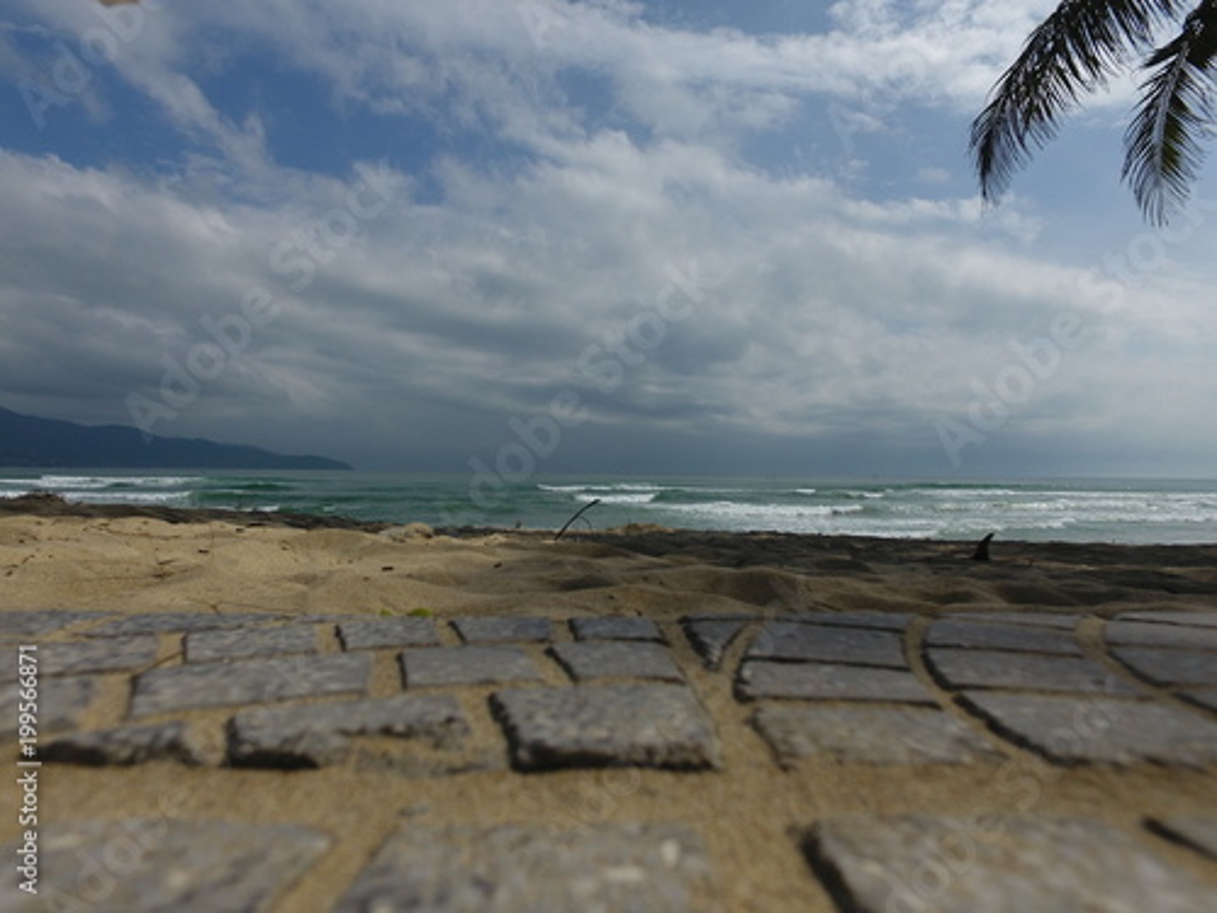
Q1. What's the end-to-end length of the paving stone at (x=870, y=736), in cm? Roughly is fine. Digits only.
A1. 10

